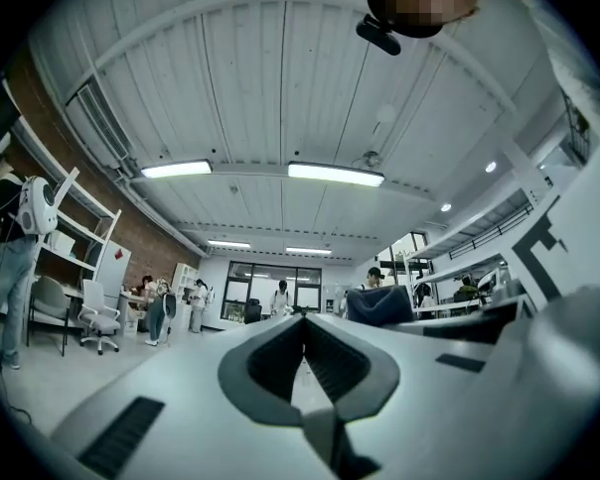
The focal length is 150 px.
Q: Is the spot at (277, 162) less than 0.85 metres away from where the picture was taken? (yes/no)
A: no
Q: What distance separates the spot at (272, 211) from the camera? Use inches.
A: 123.8 inches
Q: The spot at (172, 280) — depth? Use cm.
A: 359.1 centimetres
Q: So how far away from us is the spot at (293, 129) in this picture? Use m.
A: 1.557 metres
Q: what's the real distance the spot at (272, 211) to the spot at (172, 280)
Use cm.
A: 369.8 centimetres
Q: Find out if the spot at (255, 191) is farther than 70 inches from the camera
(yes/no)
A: yes
